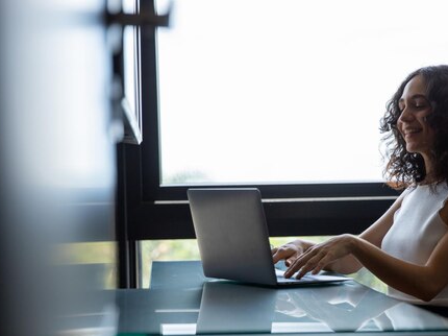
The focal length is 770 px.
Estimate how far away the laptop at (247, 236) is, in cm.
162.7
